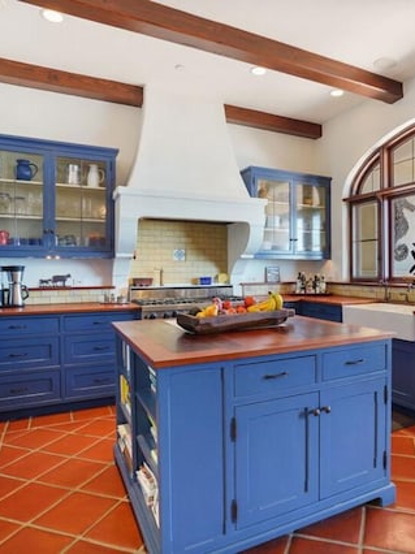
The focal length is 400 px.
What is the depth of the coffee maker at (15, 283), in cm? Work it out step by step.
Edge pixels: (12, 265), (19, 307)
Real size ≈ 38.7 cm
Size in the image = √((19 − 12)² + (307 − 265)²) = 43 px
Distance = focal length × real size / size in the image = 400 × 38.7 / 43 = 360.0 cm
